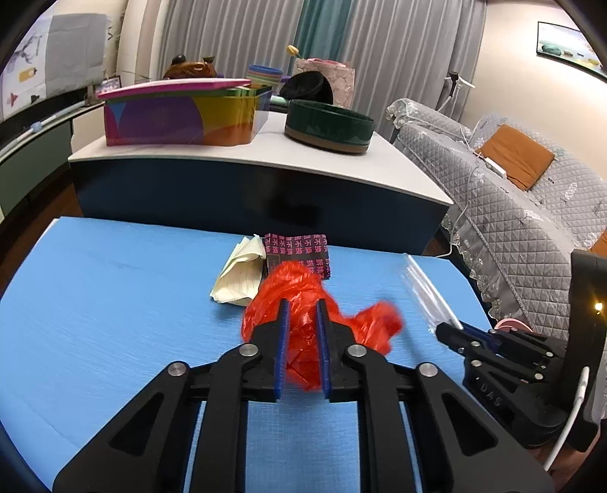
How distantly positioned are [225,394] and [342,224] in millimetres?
261

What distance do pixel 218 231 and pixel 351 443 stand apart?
0.28m

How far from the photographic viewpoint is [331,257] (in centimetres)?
29.3

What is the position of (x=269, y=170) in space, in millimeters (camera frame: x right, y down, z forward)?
(-39, -85, 246)

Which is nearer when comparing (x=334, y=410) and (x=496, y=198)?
(x=334, y=410)

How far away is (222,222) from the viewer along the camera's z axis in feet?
0.94

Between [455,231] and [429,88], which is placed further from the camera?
[429,88]

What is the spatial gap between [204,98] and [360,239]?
10.65 inches

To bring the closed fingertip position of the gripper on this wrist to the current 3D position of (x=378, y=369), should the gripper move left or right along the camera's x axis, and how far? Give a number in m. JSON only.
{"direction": "right", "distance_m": 0.025}

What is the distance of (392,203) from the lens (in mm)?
278

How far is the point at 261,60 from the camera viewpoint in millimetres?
1441

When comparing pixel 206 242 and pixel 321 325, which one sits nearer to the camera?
pixel 321 325

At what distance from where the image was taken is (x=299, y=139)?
32.9 centimetres

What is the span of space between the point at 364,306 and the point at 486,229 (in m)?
0.76

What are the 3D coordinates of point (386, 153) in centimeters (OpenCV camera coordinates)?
(15.4, -17.5, 39.4)

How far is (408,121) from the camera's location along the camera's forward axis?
4.344 feet

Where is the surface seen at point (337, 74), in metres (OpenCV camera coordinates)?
(0.109, -0.561, 0.602)

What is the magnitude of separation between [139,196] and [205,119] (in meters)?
0.13

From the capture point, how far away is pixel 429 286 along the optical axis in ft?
0.64

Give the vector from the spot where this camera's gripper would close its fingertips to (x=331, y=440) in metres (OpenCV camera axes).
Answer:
(0.022, 0.116, 0.005)

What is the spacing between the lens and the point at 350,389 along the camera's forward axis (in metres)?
0.06

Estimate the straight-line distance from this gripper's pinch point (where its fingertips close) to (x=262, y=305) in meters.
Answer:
0.03

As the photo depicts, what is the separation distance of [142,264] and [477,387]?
320mm

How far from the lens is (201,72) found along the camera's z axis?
285 millimetres

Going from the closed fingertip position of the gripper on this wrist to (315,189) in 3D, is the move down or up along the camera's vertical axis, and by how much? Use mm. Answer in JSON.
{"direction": "up", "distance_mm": 102}

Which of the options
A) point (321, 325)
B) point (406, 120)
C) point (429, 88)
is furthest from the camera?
point (429, 88)

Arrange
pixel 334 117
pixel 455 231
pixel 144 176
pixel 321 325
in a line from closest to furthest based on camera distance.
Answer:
pixel 321 325
pixel 144 176
pixel 334 117
pixel 455 231
